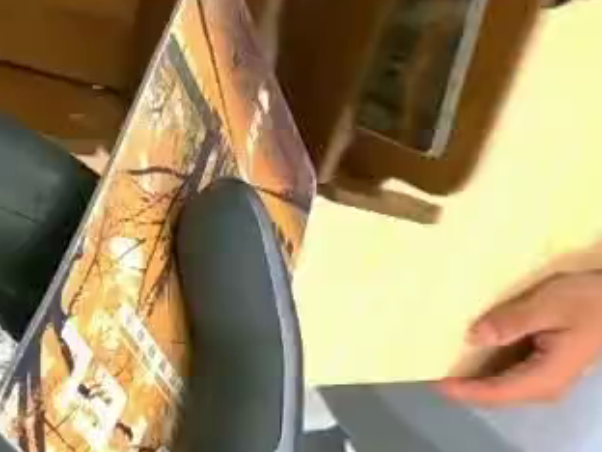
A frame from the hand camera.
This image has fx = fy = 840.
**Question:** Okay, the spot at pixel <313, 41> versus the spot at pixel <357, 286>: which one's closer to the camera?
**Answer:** The spot at pixel <313, 41>

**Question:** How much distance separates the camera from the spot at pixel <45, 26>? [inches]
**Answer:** 8.5 in

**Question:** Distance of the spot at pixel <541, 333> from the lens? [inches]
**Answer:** 21.2 in

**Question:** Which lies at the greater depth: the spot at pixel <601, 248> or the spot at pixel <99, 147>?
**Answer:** The spot at pixel <601, 248>

